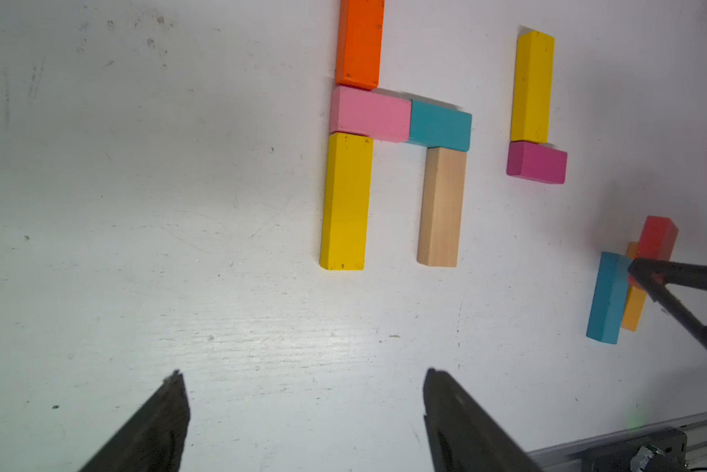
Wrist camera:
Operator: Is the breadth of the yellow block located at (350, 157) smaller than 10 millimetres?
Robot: no
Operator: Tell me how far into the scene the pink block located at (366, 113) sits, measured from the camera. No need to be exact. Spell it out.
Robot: two hundred twenty-five millimetres
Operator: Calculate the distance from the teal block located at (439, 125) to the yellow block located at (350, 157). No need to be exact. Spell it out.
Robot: eighty millimetres
